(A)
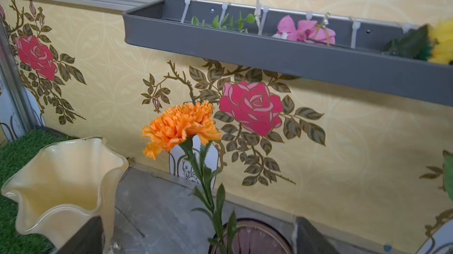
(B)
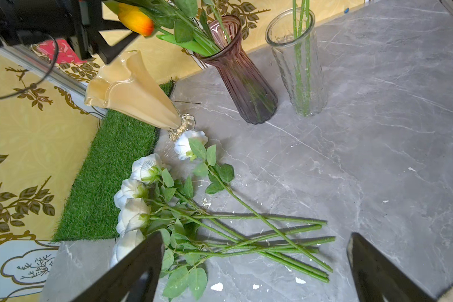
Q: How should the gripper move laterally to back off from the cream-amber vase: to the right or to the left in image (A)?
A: right
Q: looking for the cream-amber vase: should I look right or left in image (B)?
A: left
